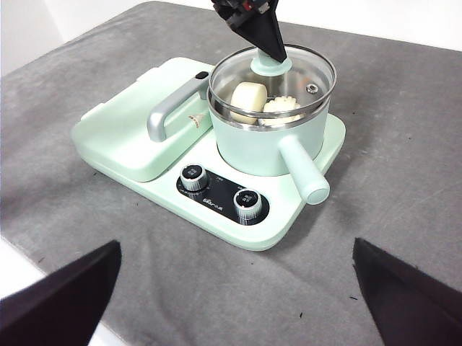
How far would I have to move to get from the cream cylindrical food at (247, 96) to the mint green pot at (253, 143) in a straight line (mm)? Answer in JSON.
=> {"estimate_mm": 80}
